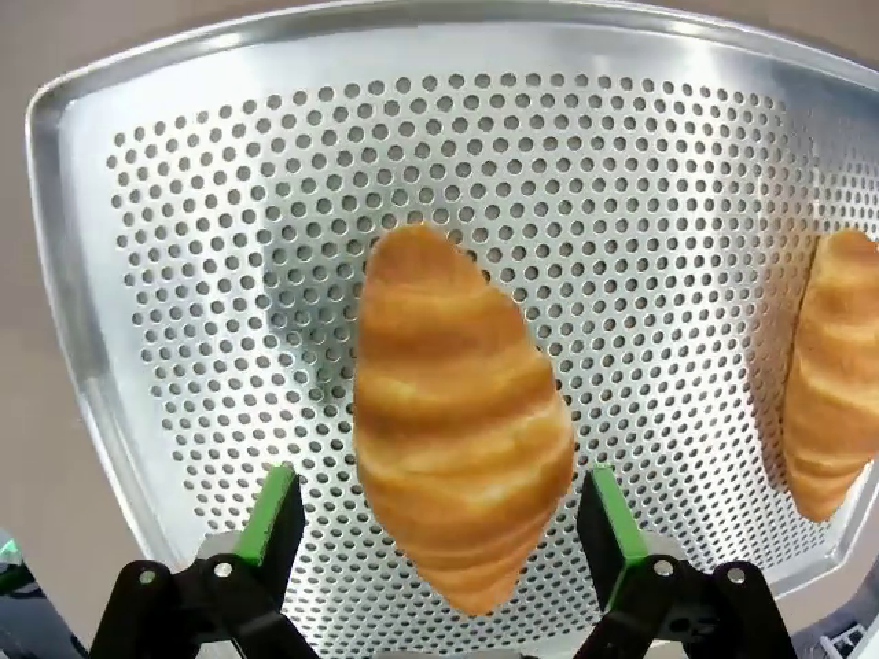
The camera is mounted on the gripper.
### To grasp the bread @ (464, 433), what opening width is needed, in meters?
0.06 m

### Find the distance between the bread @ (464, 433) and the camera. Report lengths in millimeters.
129 mm

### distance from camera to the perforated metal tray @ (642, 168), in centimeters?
15 cm

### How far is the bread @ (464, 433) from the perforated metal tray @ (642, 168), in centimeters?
11 cm

